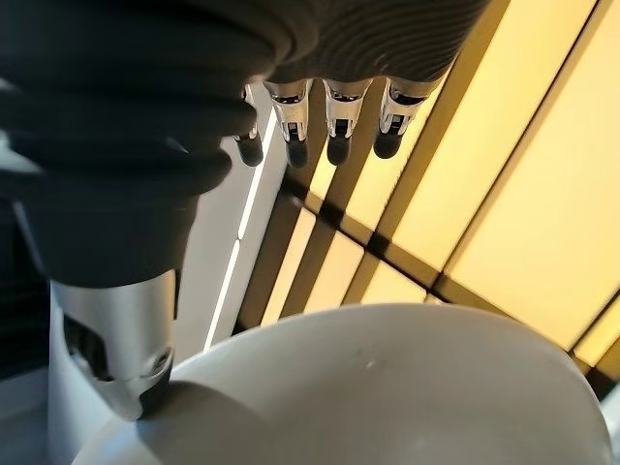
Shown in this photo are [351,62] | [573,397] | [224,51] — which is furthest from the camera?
[573,397]

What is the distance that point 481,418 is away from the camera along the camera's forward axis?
10.9cm

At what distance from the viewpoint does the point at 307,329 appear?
12.5cm

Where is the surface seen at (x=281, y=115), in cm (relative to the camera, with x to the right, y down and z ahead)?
(-0.7, -7.0, 16.4)

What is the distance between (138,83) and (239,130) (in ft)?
0.075

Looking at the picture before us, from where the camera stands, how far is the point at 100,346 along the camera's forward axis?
7.5 centimetres

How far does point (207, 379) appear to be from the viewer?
101mm

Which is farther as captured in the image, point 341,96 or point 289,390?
point 341,96

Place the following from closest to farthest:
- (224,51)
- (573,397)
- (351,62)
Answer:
(224,51) < (351,62) < (573,397)

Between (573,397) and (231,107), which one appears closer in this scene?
(231,107)

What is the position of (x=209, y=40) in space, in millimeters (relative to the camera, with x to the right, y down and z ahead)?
(-15, -36, 53)

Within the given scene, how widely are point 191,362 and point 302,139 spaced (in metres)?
0.132

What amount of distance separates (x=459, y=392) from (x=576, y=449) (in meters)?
0.048

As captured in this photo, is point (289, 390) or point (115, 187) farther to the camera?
point (289, 390)

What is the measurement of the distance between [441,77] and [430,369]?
10.4 centimetres

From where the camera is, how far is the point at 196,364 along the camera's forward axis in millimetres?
116

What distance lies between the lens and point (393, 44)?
0.082 m

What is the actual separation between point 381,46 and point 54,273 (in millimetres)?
97

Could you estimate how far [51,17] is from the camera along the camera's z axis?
1.71 inches

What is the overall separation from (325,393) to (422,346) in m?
0.045

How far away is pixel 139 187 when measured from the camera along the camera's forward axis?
59 mm

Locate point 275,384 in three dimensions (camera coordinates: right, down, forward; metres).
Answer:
(-0.006, 0.045, 0.101)

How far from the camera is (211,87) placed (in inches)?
2.34
